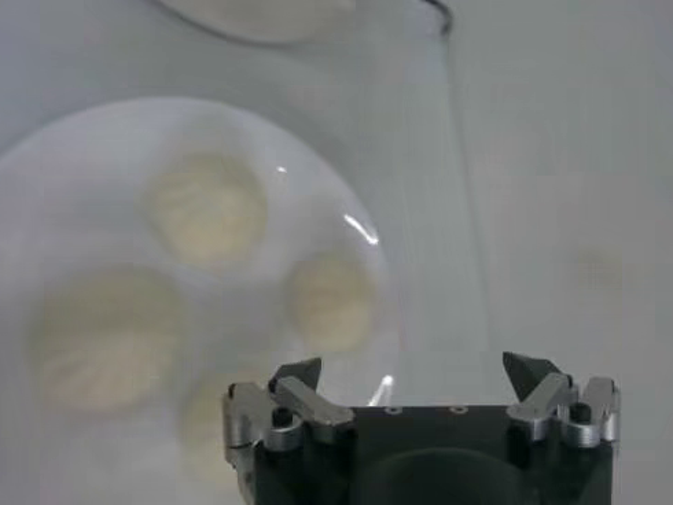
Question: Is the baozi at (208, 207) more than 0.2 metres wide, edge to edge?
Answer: no

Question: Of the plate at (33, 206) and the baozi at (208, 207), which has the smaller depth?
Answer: the plate

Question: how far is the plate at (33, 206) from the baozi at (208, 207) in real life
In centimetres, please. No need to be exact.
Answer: 11 centimetres

